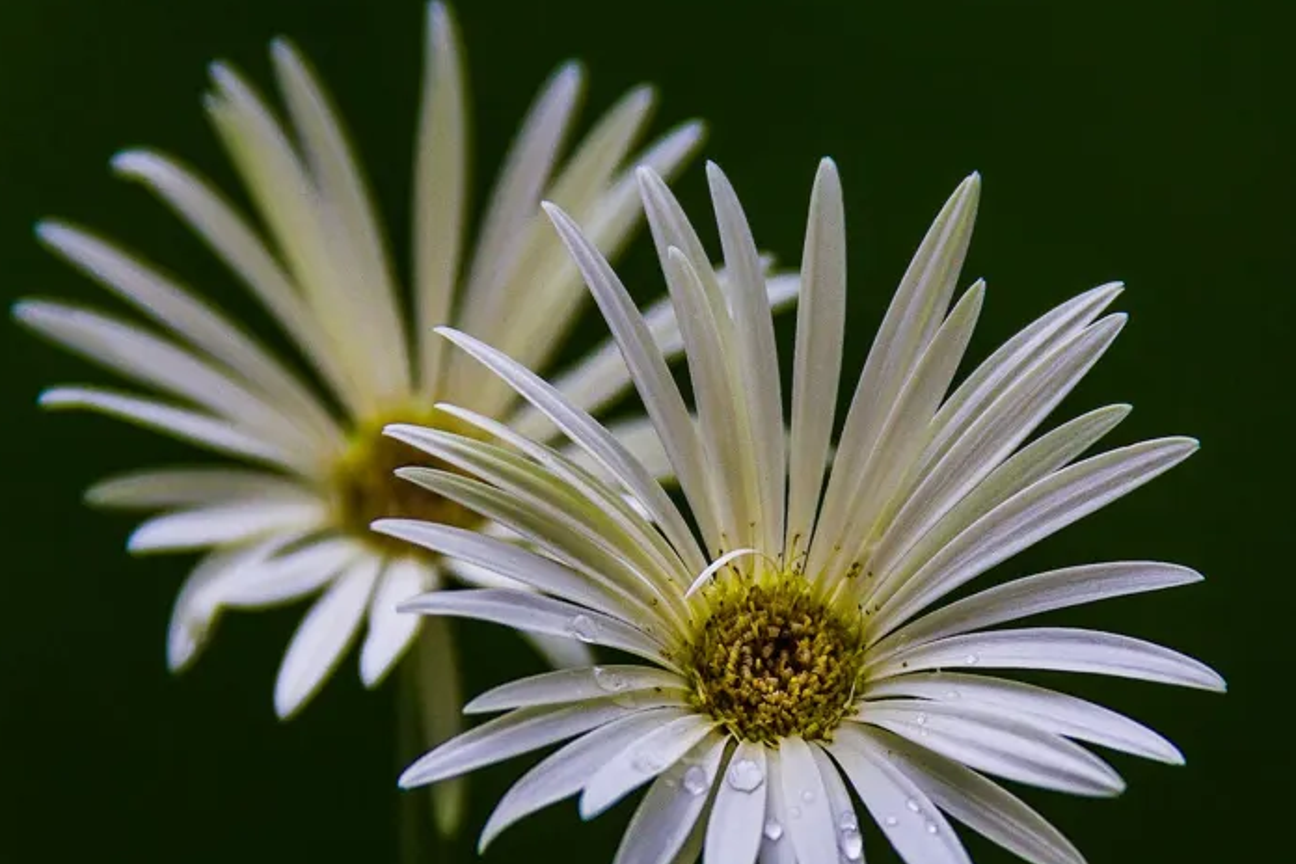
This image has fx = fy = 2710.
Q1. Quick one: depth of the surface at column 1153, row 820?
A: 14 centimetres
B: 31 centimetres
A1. B

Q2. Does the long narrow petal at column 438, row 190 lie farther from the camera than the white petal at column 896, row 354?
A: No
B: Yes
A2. B

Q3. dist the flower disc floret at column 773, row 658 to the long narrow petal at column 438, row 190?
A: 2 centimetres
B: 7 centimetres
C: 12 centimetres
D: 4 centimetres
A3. B

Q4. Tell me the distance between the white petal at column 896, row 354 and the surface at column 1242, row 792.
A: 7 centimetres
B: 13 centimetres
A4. B

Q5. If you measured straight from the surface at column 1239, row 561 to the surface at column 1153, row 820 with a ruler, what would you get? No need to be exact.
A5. 3 centimetres.

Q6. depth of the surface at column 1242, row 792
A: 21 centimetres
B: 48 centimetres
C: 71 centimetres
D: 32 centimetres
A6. D

